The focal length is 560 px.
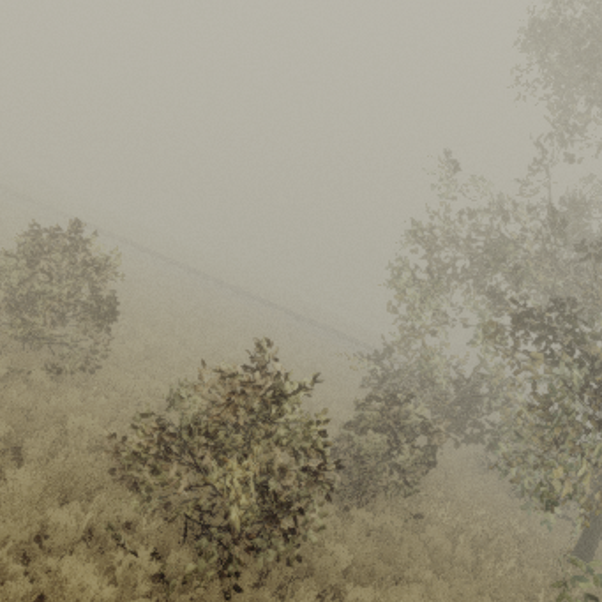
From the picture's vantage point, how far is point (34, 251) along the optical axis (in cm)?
1255

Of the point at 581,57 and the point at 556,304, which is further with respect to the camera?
the point at 581,57

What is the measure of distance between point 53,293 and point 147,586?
663 centimetres

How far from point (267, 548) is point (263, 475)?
4.62 ft

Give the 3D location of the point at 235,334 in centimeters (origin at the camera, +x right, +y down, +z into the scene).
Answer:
(-270, 128, 2556)

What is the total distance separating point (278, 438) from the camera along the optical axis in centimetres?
816

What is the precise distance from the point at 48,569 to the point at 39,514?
74cm

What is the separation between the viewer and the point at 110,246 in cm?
3447

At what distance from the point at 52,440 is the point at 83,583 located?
3.71 metres

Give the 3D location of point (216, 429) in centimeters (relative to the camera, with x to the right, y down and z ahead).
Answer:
(-107, 165, 806)

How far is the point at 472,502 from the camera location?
1667 cm

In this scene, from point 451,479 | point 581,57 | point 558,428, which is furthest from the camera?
point 451,479

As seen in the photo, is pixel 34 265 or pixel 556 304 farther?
pixel 34 265

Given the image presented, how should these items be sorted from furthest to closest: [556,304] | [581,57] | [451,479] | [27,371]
[451,479] → [581,57] → [27,371] → [556,304]

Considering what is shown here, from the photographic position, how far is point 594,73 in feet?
44.3

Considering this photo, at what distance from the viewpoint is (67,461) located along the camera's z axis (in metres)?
9.14

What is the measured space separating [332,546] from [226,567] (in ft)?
9.59

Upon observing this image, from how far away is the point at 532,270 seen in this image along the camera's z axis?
13.4m

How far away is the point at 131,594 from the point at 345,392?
52.0 feet

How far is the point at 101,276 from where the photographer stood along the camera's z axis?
13.3 meters

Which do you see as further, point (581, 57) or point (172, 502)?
point (581, 57)
